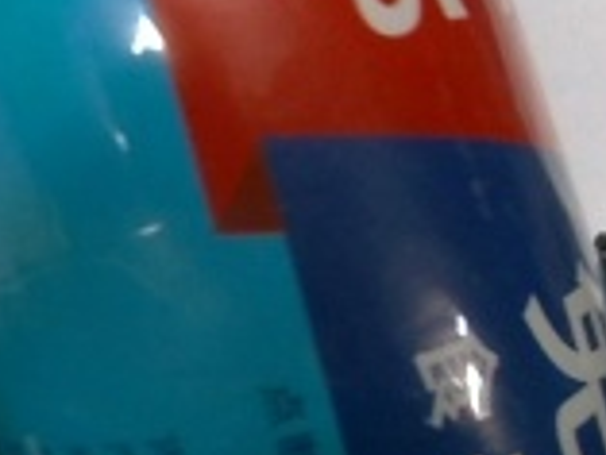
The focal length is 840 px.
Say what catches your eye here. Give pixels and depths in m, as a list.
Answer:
- roll [252, 252]: 0.055 m

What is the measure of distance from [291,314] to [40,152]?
0.066 ft

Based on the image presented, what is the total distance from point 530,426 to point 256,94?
0.096ft

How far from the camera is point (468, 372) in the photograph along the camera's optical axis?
0.187 ft

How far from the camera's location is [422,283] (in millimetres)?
56

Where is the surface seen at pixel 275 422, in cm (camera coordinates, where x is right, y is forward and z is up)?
(-0.2, 5.5, -1.3)

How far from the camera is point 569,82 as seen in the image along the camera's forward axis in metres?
0.136

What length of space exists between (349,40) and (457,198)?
1.3 centimetres

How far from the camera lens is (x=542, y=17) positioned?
0.439 ft

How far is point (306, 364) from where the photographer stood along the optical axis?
0.055 metres

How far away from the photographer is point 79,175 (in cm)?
5.5

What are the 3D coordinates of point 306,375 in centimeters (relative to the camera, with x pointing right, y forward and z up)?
(0.0, 5.5, -1.0)

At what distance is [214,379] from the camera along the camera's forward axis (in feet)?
0.181

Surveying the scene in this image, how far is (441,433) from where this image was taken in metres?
0.056
